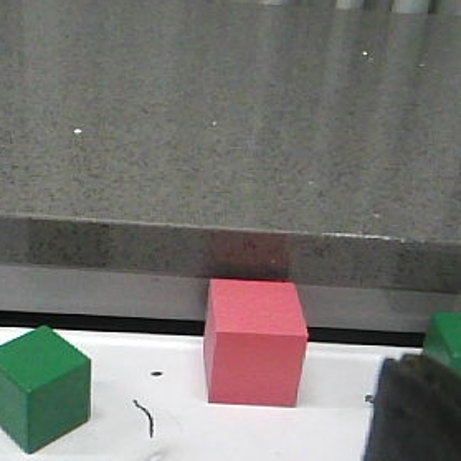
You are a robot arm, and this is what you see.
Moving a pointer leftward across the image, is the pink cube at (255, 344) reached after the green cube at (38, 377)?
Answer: no
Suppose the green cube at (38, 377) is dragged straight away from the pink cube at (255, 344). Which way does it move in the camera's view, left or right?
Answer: left
